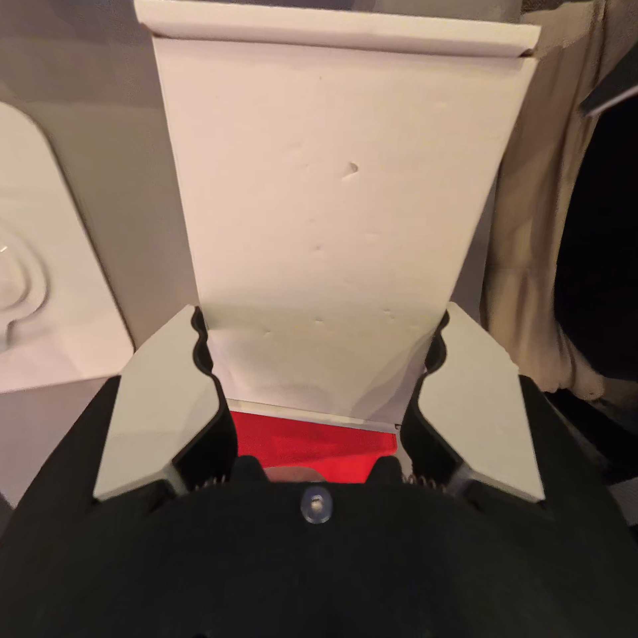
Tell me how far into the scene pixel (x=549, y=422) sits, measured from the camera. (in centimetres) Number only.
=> 6.8
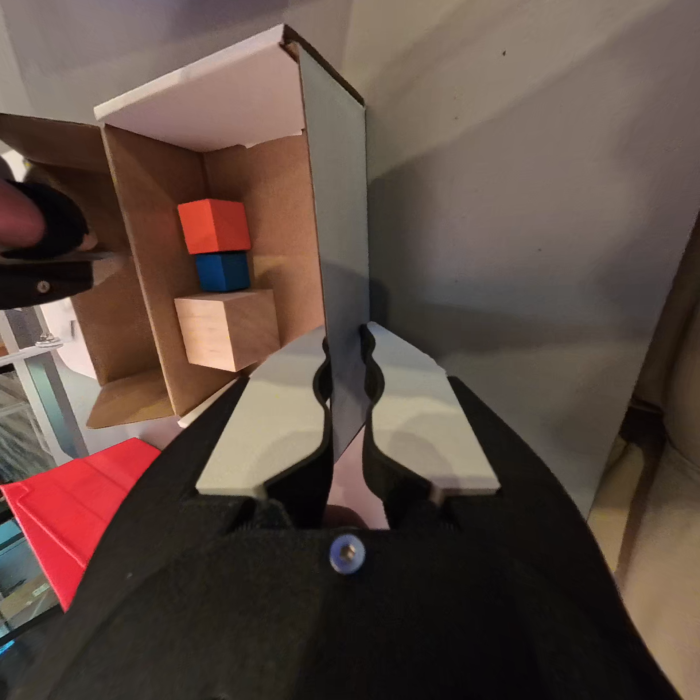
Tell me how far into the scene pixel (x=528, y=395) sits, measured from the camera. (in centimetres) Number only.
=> 13.1
